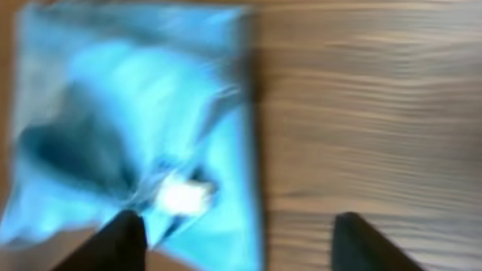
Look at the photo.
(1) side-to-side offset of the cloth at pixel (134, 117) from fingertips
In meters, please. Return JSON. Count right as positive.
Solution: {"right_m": -0.073}
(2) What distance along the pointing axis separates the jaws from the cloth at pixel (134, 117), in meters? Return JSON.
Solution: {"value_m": 0.186}
